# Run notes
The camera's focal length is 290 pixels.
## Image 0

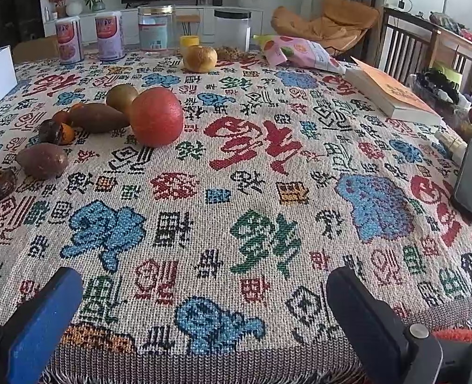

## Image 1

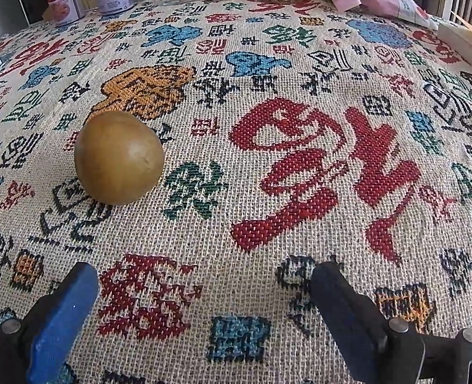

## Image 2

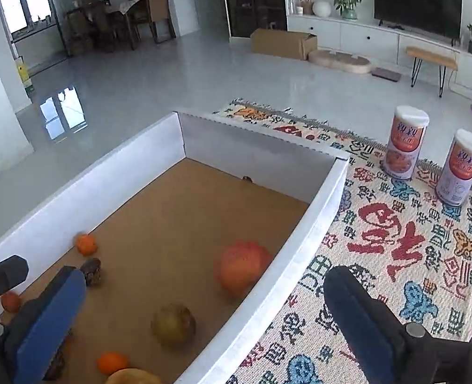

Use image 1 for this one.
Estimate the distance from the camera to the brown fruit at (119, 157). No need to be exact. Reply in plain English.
Depth: 125 millimeters.
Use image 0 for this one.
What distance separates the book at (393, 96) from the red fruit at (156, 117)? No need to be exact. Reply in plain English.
Roughly 432 millimeters in a straight line.
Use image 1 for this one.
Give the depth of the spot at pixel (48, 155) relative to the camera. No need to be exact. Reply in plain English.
Looks like 178 millimeters.
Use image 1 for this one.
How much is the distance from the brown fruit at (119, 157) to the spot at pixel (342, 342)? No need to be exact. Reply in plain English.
The distance is about 119 millimeters.
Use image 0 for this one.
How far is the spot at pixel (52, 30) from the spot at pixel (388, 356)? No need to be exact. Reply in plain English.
Estimated: 3550 millimeters.
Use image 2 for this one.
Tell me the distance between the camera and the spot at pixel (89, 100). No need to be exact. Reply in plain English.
Somewhere near 2307 millimeters.
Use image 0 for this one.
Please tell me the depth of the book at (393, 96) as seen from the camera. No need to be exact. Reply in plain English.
It's 464 millimeters away.
